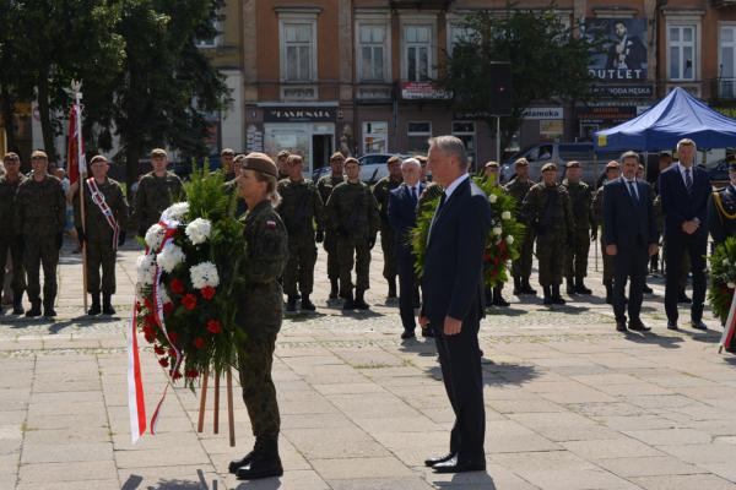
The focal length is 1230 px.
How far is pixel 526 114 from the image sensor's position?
153 ft

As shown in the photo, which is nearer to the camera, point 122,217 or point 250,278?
point 250,278

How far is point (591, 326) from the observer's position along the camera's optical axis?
13508 millimetres

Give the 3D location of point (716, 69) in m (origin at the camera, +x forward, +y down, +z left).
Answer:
(48.22, -6.90, -13.67)

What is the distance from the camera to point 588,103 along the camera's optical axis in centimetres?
4688

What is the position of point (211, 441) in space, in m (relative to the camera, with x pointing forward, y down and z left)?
(7.78, 1.24, 0.99)

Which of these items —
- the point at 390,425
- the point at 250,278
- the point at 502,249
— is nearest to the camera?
the point at 250,278

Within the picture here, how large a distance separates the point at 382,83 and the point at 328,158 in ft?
11.9

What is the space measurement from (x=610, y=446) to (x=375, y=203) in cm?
821

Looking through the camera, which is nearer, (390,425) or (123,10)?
(390,425)

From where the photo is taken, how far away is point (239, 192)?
6.91 metres

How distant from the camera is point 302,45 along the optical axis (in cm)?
4606

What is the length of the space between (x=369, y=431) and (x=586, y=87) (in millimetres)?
37912

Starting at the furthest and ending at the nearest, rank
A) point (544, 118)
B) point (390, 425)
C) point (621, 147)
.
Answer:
point (544, 118), point (621, 147), point (390, 425)

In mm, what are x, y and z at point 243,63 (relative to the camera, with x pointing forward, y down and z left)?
(45656, -6756, 4618)

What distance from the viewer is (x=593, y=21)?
4691 centimetres

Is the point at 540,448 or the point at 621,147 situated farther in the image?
the point at 621,147

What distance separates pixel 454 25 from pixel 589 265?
26.9m

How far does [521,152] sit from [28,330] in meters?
30.6

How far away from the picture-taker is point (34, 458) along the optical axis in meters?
7.29

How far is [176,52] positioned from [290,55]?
12151 mm

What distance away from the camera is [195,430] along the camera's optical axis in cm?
812

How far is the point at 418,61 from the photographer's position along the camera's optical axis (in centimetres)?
4681
